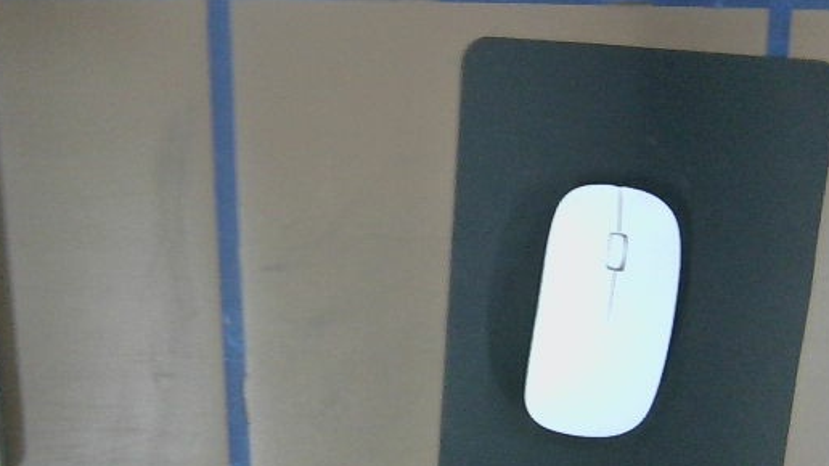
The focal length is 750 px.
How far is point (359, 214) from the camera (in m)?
0.330
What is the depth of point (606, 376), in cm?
32.6
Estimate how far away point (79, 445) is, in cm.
34.7
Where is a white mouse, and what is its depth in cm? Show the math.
Location: (609, 283)
Edge pixels: (586, 435), (625, 186)
Size in the image = √((625 − 586)² + (435 − 186)²) = 252 px
True size ≈ 11.2 cm
Distance from the camera = focal length × true size ÷ size in the image = 750 × 11.2 ÷ 252 = 33.3 cm
